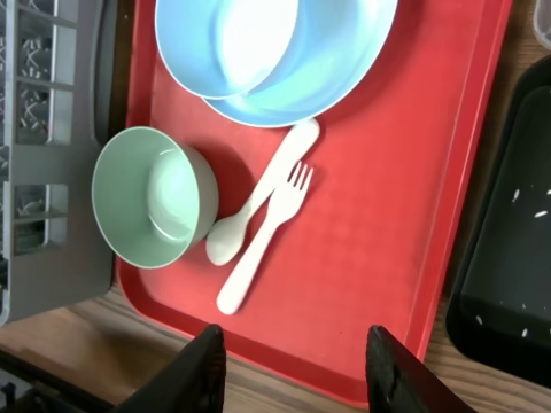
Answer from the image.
Prompt: i need the depth for the spot at pixel (187, 369)
Response: 2.7 inches

Prompt: i need the depth for the spot at pixel (454, 288)
Response: 9.7 inches

Prompt: i need the depth for the spot at pixel (132, 221)
Response: 14.1 inches

Prompt: i need the depth for the spot at pixel (180, 180)
Response: 13.9 inches

Prompt: i need the depth for the spot at pixel (90, 104)
Response: 13.7 inches

Prompt: i need the depth for the spot at pixel (256, 161)
Response: 12.5 inches

Prompt: Find the distance between the spot at pixel (256, 161) and the spot at pixel (132, 221).
Response: 5.4 inches

